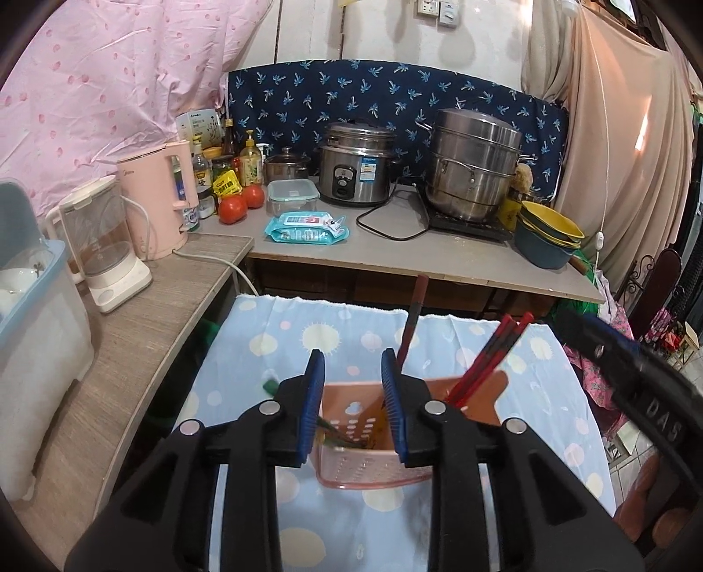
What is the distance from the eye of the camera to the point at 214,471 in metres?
0.06

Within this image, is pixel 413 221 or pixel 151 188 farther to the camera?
pixel 413 221

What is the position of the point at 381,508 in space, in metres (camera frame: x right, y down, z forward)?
(0.033, 0.253, 0.228)

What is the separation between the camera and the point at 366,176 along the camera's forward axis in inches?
30.15

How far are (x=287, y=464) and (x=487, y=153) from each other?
78.2 cm

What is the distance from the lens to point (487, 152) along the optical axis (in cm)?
60.4

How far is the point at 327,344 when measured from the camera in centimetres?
41.9

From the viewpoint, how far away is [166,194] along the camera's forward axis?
0.45 metres

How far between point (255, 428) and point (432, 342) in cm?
42.0

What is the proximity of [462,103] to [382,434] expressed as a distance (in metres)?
1.08

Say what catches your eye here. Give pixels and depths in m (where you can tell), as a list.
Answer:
- pink perforated basket [351,444]
- blue cloth [263,343]: 0.401 m
- stacked steel steamer [474,167]: 0.629 m
- dark red handle [415,308]: 0.196 m
- rice cooker [356,174]: 0.755 m

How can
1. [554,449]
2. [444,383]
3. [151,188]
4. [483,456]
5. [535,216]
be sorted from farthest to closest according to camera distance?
[535,216] > [151,188] > [554,449] > [444,383] > [483,456]

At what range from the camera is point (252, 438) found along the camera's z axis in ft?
0.21

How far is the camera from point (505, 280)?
59.3 centimetres

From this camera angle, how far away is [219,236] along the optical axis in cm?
58.5

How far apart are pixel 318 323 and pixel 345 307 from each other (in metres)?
0.06

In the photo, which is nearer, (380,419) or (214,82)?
(380,419)

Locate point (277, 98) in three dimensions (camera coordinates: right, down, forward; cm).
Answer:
(-30.0, -74.8, 86.6)
